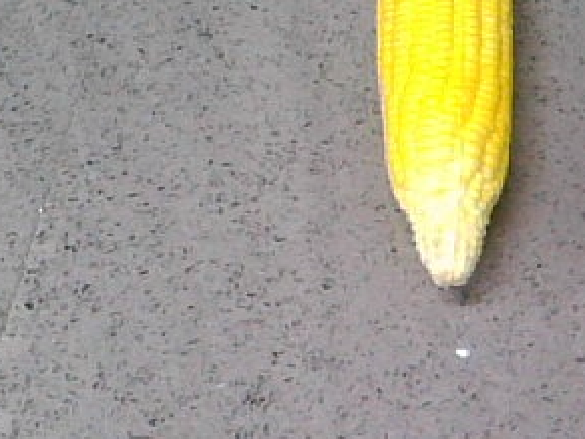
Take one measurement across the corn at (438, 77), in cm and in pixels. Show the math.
Physical size: about 4.6 cm
Edges: (378, 77), (511, 77)
Size in pixels = 511 - 378 = 133 px
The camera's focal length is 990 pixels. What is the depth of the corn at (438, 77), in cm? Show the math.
Depth = focal length * physical size / size in pixels = 990 * 4.6 / 133 = 34.2 cm
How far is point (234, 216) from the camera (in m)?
0.35
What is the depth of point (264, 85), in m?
0.39
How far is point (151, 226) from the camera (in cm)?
34.6
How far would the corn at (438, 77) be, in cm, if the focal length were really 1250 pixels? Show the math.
Depth = focal length * physical size / size in pixels = 1250 * 4.6 / 133 = 43.2 cm
